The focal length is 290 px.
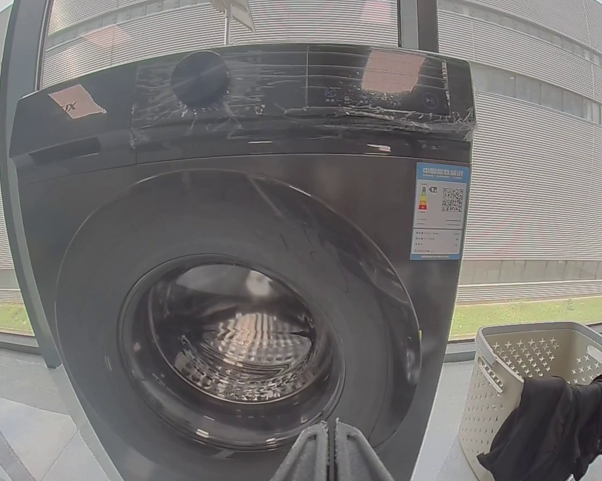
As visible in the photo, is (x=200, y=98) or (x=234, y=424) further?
(x=234, y=424)

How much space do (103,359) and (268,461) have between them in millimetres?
295

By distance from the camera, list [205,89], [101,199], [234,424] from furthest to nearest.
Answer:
1. [234,424]
2. [101,199]
3. [205,89]

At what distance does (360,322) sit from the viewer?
0.30 metres

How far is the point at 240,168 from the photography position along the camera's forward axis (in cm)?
29.0

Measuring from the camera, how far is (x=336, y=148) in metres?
0.28

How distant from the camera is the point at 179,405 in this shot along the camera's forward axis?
0.39m

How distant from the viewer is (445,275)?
0.31 m

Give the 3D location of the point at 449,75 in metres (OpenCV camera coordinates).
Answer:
(0.155, -0.183, 0.267)

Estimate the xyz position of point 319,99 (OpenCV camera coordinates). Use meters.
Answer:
(0.016, -0.139, 0.270)

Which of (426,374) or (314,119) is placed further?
(426,374)

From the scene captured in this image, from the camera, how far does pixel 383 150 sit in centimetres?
28.3

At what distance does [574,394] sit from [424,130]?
21.90 inches

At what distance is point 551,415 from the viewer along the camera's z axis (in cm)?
33.7

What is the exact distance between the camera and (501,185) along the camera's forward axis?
92.8 cm

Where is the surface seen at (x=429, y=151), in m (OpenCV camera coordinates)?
(0.133, -0.097, 0.282)

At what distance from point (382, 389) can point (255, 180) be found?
27.7 cm

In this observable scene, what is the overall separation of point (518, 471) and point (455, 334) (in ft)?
2.46

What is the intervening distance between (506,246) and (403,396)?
0.97 m

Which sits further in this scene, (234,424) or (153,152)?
(234,424)

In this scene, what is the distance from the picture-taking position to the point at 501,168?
35.97 inches

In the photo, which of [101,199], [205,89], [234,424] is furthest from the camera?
[234,424]

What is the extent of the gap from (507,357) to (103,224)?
2.925 feet
